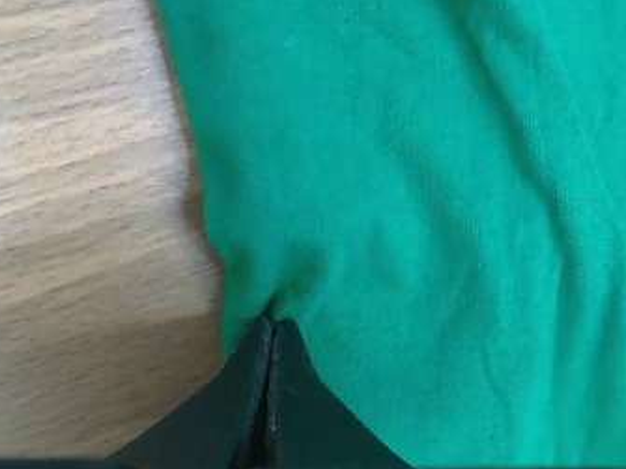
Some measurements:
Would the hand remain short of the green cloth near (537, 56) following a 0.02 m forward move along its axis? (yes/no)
Yes
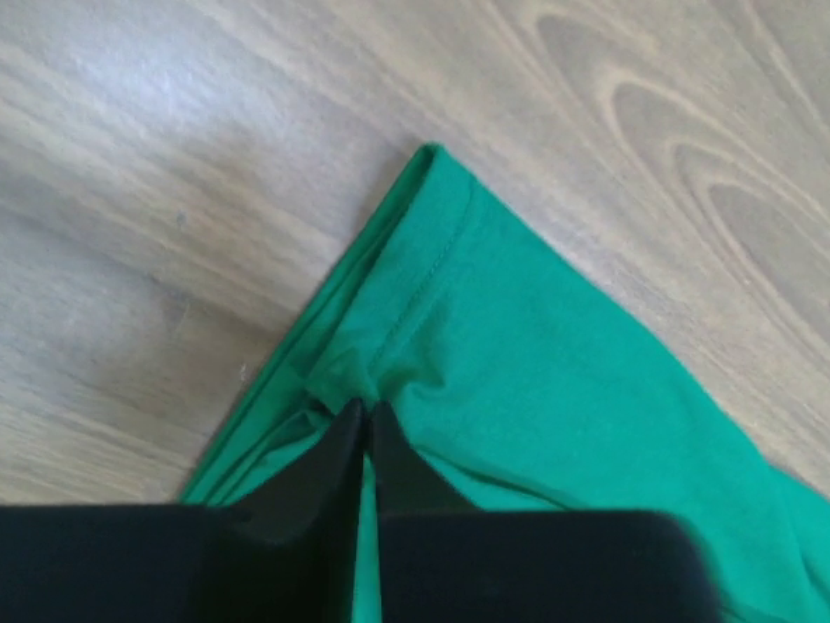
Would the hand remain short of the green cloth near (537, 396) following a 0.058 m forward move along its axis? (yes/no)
No
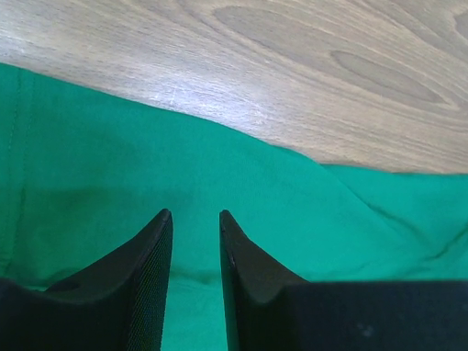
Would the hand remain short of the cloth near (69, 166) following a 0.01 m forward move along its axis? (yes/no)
Yes
